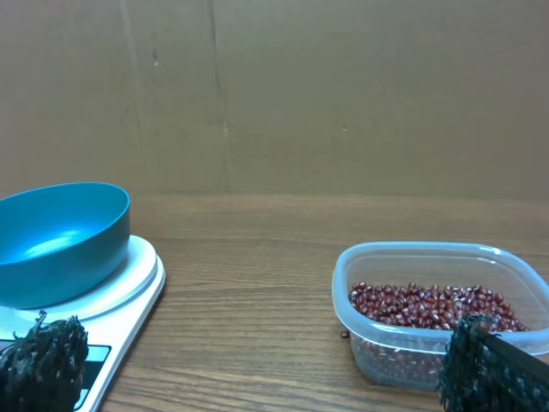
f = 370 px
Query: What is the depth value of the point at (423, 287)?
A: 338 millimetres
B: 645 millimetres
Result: A: 338 millimetres
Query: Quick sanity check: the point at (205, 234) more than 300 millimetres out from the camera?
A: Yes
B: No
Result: A: Yes
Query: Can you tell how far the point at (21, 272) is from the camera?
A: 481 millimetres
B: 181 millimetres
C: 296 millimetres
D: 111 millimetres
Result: C: 296 millimetres
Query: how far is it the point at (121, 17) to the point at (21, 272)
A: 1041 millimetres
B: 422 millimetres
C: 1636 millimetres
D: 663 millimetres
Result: B: 422 millimetres
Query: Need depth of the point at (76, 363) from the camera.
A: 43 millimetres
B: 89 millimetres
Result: B: 89 millimetres
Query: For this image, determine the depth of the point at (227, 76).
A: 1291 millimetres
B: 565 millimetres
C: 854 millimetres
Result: B: 565 millimetres
